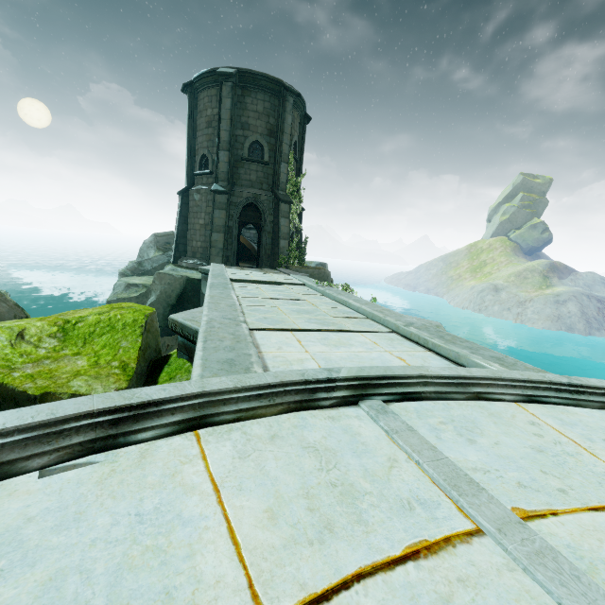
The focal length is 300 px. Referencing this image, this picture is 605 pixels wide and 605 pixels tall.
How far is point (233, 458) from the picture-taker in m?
1.91

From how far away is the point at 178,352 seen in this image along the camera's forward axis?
488cm

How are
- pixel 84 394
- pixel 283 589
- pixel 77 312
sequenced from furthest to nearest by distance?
pixel 77 312 > pixel 84 394 > pixel 283 589

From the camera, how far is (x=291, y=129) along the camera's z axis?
57.3 feet

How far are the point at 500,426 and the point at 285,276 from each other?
11215 mm

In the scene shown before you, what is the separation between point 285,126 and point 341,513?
18.2 m

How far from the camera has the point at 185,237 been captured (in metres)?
18.0

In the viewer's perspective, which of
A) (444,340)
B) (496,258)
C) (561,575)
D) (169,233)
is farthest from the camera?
(496,258)

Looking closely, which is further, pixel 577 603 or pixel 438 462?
pixel 438 462

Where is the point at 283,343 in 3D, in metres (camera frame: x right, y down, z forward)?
(-0.29, 0.62, 4.56)

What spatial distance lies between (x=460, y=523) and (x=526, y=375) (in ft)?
8.09

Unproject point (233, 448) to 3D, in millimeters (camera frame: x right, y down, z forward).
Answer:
(-455, 969, 2008)

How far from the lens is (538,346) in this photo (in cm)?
3212

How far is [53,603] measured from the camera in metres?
1.09

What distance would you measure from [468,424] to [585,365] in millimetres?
38023

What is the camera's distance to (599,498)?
6.15 ft

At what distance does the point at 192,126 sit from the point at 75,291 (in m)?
75.1

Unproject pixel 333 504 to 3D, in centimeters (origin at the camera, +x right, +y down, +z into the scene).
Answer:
(17, 110, 164)

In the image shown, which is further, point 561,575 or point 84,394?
point 84,394

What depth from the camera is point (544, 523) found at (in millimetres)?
1652

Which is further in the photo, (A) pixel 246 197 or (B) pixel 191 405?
(A) pixel 246 197

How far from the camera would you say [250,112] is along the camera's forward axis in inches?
623

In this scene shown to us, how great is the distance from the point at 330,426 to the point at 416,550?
101 cm
